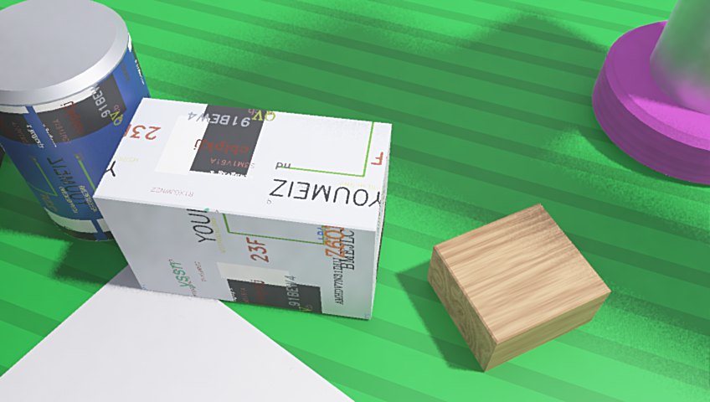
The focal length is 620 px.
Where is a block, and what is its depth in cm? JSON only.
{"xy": [514, 285], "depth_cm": 28.8}
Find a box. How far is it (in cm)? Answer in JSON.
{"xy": [250, 205], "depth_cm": 25.5}
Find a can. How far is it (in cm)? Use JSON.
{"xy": [66, 103], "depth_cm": 26.1}
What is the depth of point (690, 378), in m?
0.296
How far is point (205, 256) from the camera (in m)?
0.285
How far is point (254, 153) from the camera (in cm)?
27.3
